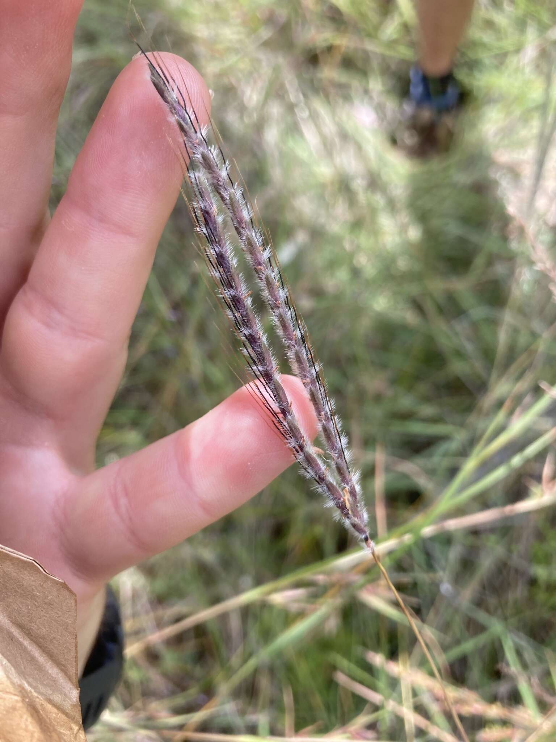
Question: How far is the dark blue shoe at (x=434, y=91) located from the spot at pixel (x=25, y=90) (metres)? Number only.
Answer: 0.860

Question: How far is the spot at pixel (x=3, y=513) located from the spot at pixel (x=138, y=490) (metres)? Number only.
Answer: 0.159

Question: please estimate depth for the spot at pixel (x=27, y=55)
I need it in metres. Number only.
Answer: 0.910

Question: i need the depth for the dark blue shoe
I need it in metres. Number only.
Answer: 1.578

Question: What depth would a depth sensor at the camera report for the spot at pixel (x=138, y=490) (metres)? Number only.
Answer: 0.956

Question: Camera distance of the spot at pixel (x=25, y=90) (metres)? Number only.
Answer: 0.924

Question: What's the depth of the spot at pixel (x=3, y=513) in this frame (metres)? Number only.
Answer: 0.991

